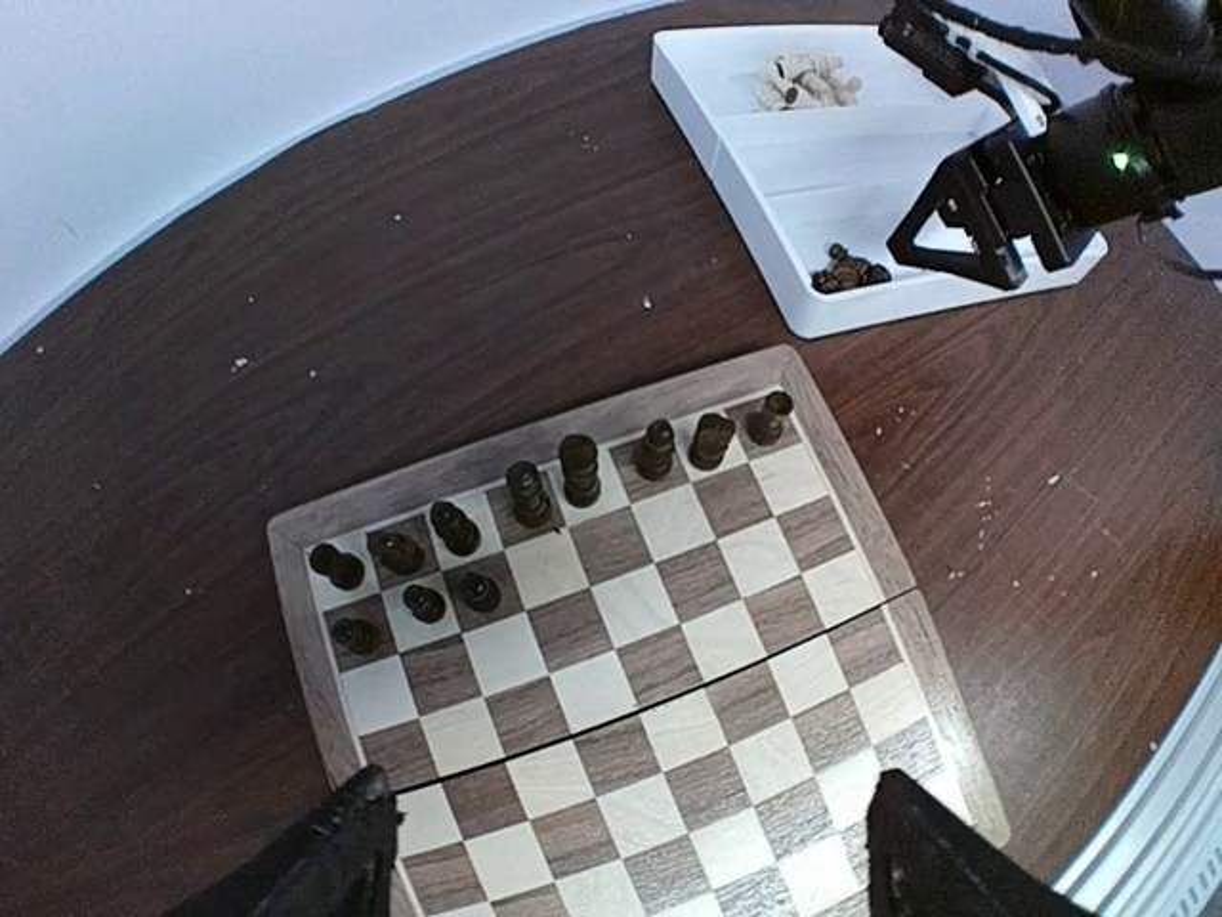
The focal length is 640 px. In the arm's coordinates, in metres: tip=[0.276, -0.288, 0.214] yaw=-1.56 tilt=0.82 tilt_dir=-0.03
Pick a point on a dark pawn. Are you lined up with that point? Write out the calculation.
Dark pawn: at (340, 568)
Going straight down, the gripper lands at: (616, 761)
Error right in the image ≈ -0.120 m
Error up in the image ≈ 0.075 m
Image right, in the arm's axes = (cos(yaw), sin(yaw)) = (cos(-1.56), sin(-1.56)) = (0.011, -1.000)
Image up, in the arm's axes = (-sin(yaw), cos(yaw)) = (1.000, 0.011)
Move = error right × image right + error up × image up = -0.120 × (0.011, -1.000) + 0.075 × (1.000, 0.011) = (0.074, 0.121) m
Goal = tip + move = (0.276, -0.288) + (0.074, 0.121) = (0.350, -0.167) m
Distance to move = √(0.074² + 0.121²) = 0.142 m
Lined up (within 0.02 m)? 0.142 ≥ 0.02, so no
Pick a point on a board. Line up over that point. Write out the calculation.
Board: at (684, 606)
Going straight down, the gripper lands at: (616, 761)
Error right in the image ≈ 0.030 m
Error up in the image ≈ 0.069 m
Image right, in the arm's axes = (cos(yaw), sin(yaw)) = (cos(-1.56), sin(-1.56)) = (0.011, -1.000)
Image up, in the arm's axes = (-sin(yaw), cos(yaw)) = (1.000, 0.011)
Move = error right × image right + error up × image up = 0.030 × (0.011, -1.000) + 0.069 × (1.000, 0.011) = (0.069, -0.029) m
Goal = tip + move = (0.276, -0.288) + (0.069, -0.029) = (0.345, -0.317) m
Distance to move = √(0.069² + (-0.029)²) = 0.075 m
Lined up already (within 0.02 m)? 0.075 ≥ 0.02, so no
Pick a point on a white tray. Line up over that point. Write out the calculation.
White tray: at (808, 180)
Going straight down, the gripper lands at: (616, 761)
Error right in the image ≈ 0.129 m
Error up in the image ≈ 0.361 m
Image right, in the arm's axes = (cos(yaw), sin(yaw)) = (cos(-1.56), sin(-1.56)) = (0.011, -1.000)
Image up, in the arm's axes = (-sin(yaw), cos(yaw)) = (1.000, 0.011)
Move = error right × image right + error up × image up = 0.129 × (0.011, -1.000) + 0.361 × (1.000, 0.011) = (0.362, -0.125) m
Goal = tip + move = (0.276, -0.288) + (0.362, -0.125) = (0.638, -0.413) m
Distance to move = √(0.362² + (-0.125)²) = 0.383 m
Lined up already (within 0.02 m)? 0.383 ≥ 0.02, so no
